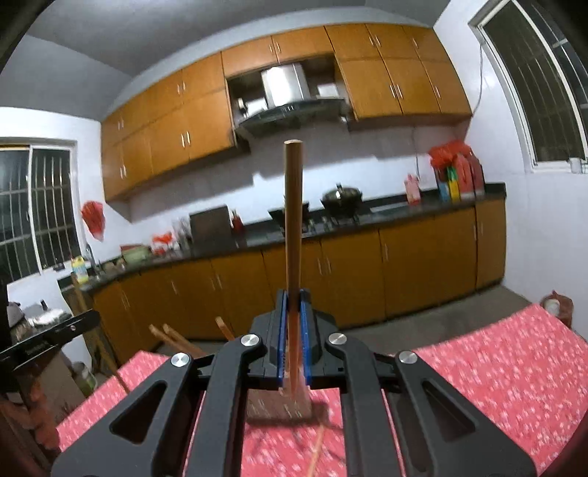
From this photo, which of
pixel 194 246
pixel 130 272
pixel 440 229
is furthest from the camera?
pixel 194 246

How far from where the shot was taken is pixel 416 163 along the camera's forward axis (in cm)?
179.1

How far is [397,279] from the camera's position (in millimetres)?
1420

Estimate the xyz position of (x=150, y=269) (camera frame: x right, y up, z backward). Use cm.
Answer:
(-119.7, -26.1, -161.5)

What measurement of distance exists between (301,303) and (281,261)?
4.532ft

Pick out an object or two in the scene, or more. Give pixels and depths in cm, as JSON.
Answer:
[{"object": "beige utensil holder", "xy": [279, 404], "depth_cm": 29.2}]

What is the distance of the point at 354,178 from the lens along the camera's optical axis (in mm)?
1887

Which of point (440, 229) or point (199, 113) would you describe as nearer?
point (440, 229)

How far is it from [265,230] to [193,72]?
5.345 feet

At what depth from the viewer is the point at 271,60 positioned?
1417mm

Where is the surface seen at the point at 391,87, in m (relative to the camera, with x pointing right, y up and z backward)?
(0.766, 1.181, -1.362)

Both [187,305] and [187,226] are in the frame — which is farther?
[187,226]

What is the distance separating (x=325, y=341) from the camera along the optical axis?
0.244ft

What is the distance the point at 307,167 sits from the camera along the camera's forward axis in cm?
191.8

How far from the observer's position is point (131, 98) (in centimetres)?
157.2

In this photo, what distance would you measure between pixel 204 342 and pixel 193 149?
5.318 feet

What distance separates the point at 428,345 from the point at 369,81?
1.918 metres

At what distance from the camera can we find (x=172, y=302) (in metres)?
1.645
